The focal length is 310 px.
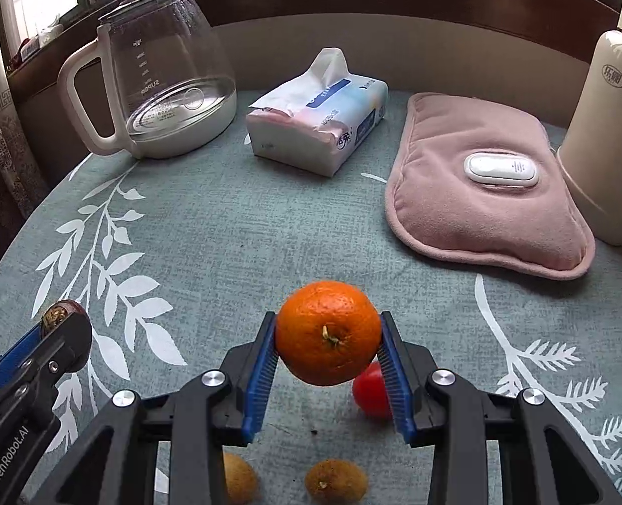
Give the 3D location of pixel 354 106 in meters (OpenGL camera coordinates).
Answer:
(0.038, 0.130, -0.249)

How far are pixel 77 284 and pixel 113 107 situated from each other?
7.73 inches

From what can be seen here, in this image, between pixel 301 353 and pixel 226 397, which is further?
pixel 301 353

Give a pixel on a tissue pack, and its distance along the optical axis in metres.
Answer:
(319,122), 0.230 metres

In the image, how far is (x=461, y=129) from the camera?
0.760 feet

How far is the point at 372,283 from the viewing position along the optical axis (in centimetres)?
18.7

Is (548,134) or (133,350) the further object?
(548,134)

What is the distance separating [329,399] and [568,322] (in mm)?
165

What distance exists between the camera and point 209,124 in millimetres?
307

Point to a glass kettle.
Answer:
(165, 82)

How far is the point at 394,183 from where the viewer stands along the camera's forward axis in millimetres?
221

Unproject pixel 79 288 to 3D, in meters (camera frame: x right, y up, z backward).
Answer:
(-0.195, -0.031, -0.203)

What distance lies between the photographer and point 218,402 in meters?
0.072

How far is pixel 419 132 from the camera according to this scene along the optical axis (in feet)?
0.842

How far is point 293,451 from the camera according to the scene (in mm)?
133

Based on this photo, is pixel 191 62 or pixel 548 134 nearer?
pixel 191 62

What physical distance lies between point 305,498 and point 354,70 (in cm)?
48.2

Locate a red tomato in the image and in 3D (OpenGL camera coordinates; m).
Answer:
(372, 391), at (0.028, -0.065, -0.131)

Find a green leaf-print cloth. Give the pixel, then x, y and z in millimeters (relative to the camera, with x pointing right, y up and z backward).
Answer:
(230, 236), at (-59, 11, -219)

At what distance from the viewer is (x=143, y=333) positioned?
179 mm

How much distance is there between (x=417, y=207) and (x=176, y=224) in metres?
0.186
